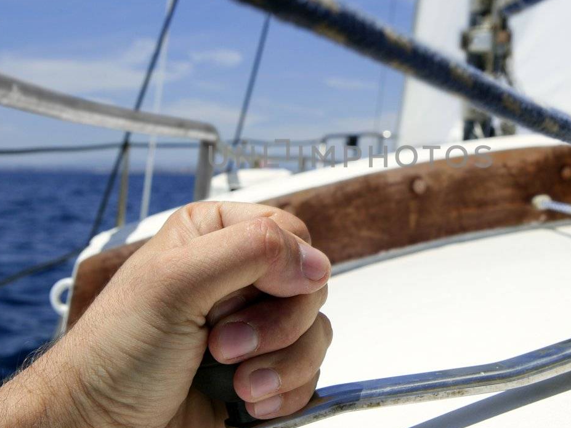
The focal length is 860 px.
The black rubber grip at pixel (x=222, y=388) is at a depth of 462 mm.
